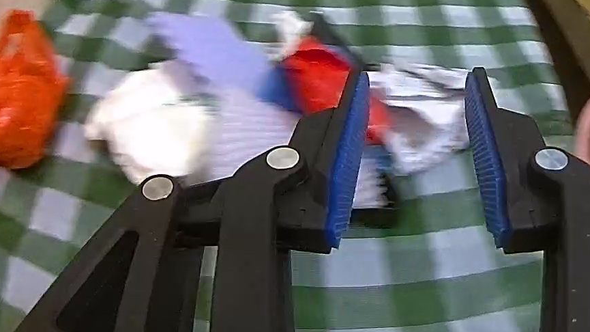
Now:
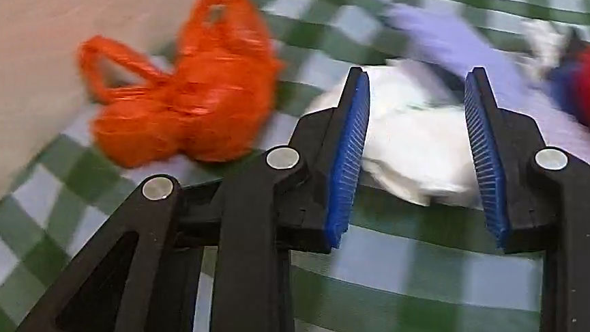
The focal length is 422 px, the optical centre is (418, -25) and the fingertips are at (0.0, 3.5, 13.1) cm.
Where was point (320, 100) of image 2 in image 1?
[99, 106]
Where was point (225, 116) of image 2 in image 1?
[15, 129]
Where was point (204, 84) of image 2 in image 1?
out of view
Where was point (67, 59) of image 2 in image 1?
out of view
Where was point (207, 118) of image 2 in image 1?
[2, 132]
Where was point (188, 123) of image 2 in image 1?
out of view
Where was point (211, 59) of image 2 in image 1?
[5, 82]
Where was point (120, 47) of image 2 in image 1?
out of view
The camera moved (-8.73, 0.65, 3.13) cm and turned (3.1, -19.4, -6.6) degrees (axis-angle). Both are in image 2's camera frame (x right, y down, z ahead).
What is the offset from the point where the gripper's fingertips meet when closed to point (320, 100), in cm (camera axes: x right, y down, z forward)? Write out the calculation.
Same point in image 1: (99, 106)
Lens distortion: too large to triangulate
Depth ~ 24.1 cm
Right of the camera ~ -5.9 cm
Down from the camera ~ 7.5 cm
Offset = (right, down, depth) - fingertips = (-5.9, 7.5, 24.1) - (0.0, 3.5, 13.1) = (-5.9, 4.0, 11.0) cm
Between the fingers? no
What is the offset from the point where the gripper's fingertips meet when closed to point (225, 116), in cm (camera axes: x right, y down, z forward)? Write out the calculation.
Same point in image 1: (15, 129)
Lens distortion: too large to triangulate
Depth ~ 17.9 cm
Right of the camera ~ -9.3 cm
Down from the camera ~ 6.8 cm
Offset = (right, down, depth) - fingertips = (-9.3, 6.8, 17.9) - (0.0, 3.5, 13.1) = (-9.3, 3.3, 4.8) cm
Between the fingers? no
